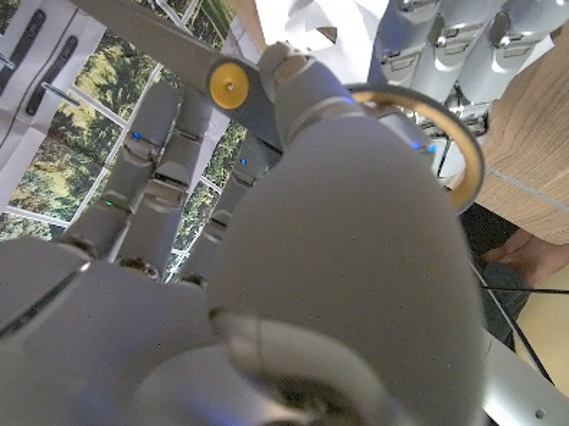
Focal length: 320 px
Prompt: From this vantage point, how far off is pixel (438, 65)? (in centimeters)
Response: 16.3 cm.

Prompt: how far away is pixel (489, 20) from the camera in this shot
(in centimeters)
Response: 15.2 cm.

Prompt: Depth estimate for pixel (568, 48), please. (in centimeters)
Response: 32.5 cm.

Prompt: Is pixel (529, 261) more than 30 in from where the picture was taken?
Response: Yes.

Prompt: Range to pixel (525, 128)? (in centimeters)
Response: 46.8 cm.

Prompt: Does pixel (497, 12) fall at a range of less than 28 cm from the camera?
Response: Yes.

